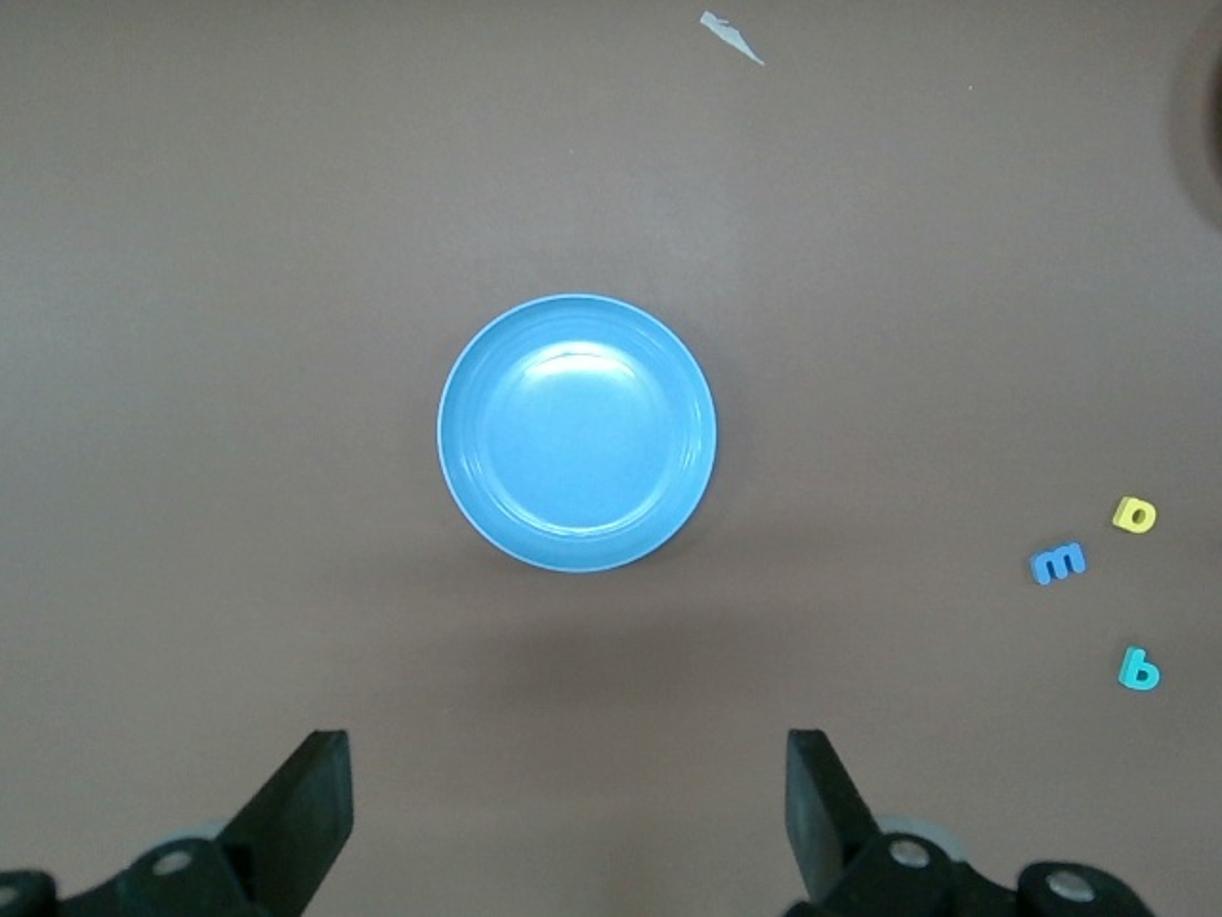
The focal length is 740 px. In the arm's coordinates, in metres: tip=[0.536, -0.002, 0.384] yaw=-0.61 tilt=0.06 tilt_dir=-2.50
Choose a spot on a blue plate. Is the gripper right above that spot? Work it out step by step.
Blue plate: at (577, 432)
Spot straight below the gripper: (613, 475)
Offset right in the picture ~ -0.026 m
Offset up in the picture ~ 0.032 m
Picture right, in the arm's axes = (cos(yaw), sin(yaw)) = (cos(-0.61), sin(-0.61)) = (0.820, -0.573)
Picture up, in the arm's axes = (-sin(yaw), cos(yaw)) = (0.573, 0.820)
Move = offset right * picture right + offset up * picture up = -0.026 * (0.820, -0.573) + 0.032 * (0.573, 0.820) = (-0.003, 0.041) m
Target = tip + move = (0.536, -0.002) + (-0.003, 0.041) = (0.533, 0.039) m
Distance to move = sqrt((-0.003)**2 + 0.041**2) = 0.041 m
Lined up (within 0.02 m)? 0.041 >= 0.02, so no
